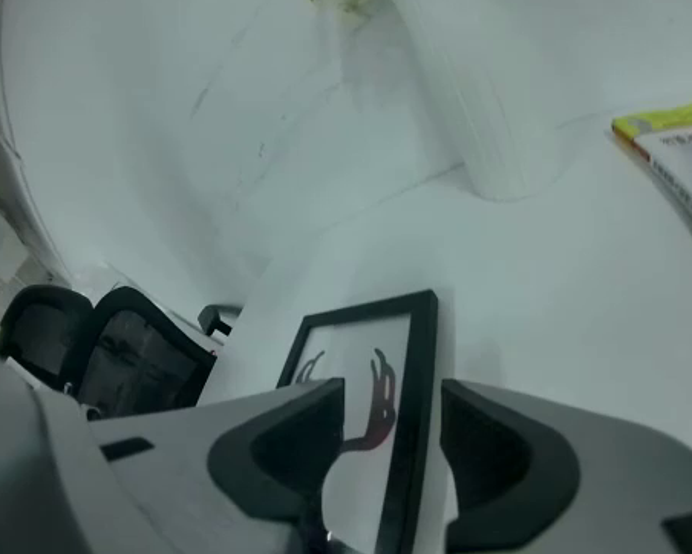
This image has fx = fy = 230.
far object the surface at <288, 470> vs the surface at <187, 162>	The surface at <187, 162>.
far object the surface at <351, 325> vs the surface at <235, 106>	The surface at <235, 106>.
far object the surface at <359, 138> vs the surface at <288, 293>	The surface at <288, 293>.
